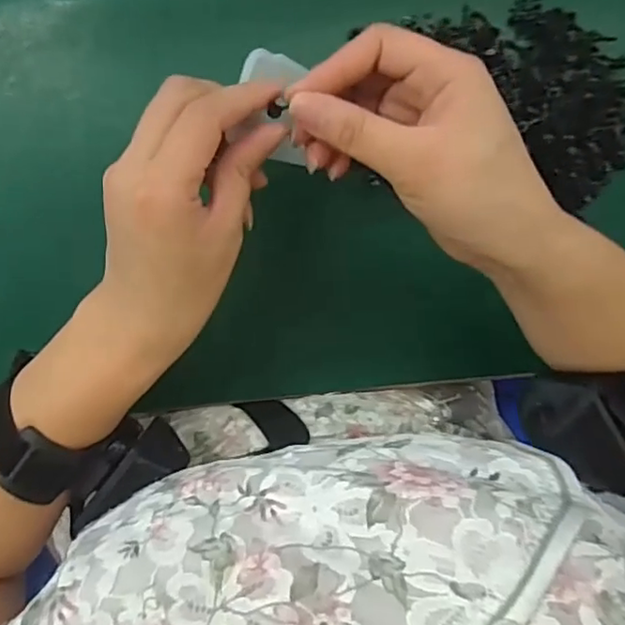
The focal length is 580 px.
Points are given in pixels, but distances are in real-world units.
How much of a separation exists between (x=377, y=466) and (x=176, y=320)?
9.7cm

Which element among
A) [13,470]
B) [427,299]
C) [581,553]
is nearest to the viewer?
[581,553]

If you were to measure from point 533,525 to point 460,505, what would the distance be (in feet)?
0.071

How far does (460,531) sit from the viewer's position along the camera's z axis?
214 millimetres

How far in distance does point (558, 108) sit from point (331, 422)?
221mm

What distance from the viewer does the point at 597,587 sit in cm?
20.2

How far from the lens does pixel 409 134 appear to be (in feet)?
0.758

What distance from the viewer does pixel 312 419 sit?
349 millimetres

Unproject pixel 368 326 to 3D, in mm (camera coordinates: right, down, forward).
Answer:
(40, 7, 476)

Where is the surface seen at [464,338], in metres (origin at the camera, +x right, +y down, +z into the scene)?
(0.108, 0.015, 0.461)

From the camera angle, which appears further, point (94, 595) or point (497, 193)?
point (497, 193)

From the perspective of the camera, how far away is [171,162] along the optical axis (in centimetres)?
21.2

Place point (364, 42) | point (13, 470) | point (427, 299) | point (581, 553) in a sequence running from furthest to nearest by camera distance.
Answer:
point (427, 299) → point (13, 470) → point (364, 42) → point (581, 553)

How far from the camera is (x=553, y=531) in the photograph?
0.681ft

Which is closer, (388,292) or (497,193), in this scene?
(497,193)

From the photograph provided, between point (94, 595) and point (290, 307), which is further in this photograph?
point (290, 307)

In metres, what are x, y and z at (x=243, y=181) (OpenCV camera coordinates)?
(-0.031, -0.058, 0.245)

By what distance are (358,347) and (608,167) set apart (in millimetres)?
210

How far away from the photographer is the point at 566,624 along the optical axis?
20.4 cm

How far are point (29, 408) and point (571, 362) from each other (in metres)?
0.255

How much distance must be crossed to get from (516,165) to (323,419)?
0.581 ft

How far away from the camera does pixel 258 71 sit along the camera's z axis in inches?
9.45

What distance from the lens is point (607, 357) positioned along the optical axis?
0.285 m
